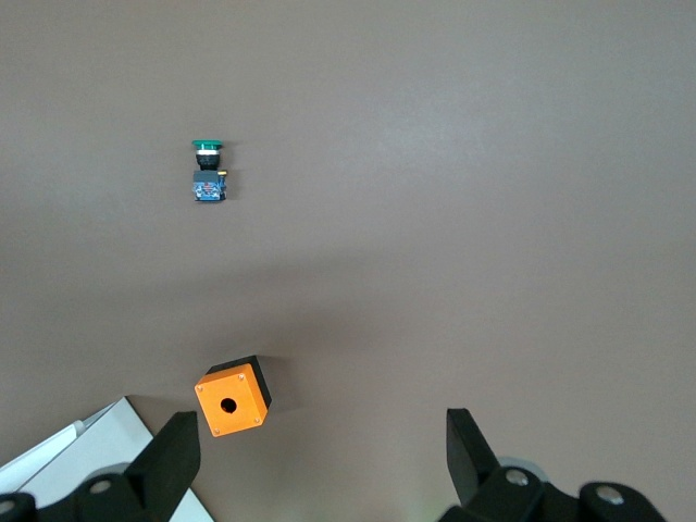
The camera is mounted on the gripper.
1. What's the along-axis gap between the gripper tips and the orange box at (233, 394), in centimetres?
37.9
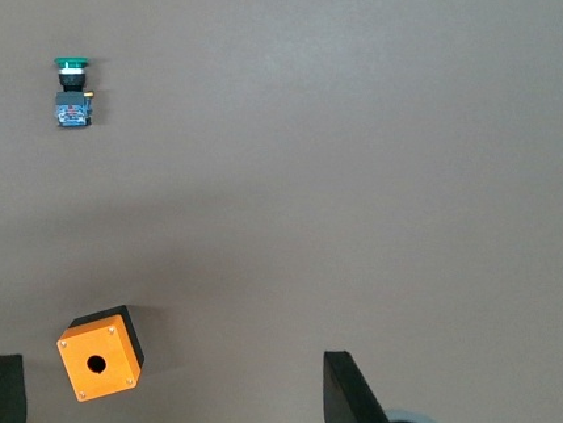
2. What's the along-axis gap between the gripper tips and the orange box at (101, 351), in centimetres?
39.5
